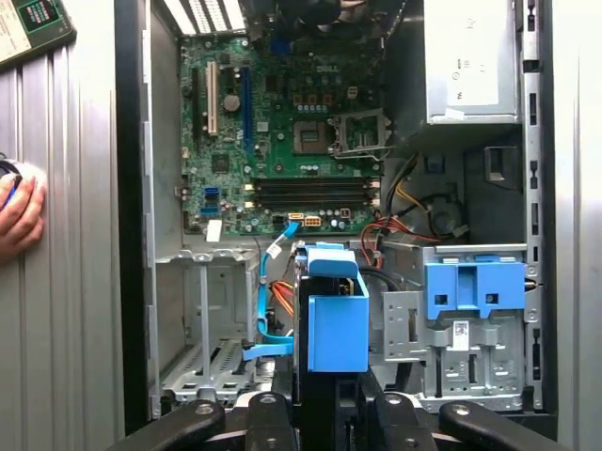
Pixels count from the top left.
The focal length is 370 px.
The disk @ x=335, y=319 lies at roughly 11.9 cm from the camera.
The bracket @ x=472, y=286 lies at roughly 30.9 cm from the camera.
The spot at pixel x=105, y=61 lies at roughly 47.1 cm from the camera.
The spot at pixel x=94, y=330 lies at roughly 47.5 cm from the camera.
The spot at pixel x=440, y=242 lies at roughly 44.7 cm from the camera.
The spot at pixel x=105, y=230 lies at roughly 47.3 cm from the camera.
